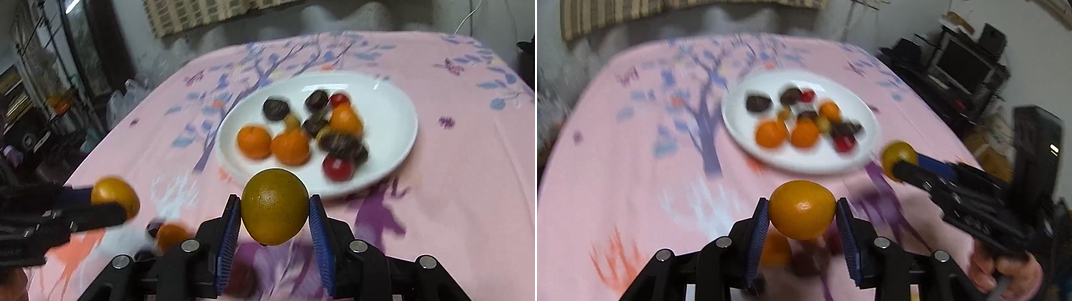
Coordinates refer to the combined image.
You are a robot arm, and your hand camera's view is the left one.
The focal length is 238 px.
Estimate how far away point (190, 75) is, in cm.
61.8
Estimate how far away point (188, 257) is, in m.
0.069
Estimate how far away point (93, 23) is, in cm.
104.4
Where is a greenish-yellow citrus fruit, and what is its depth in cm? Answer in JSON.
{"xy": [274, 213], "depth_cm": 10.9}
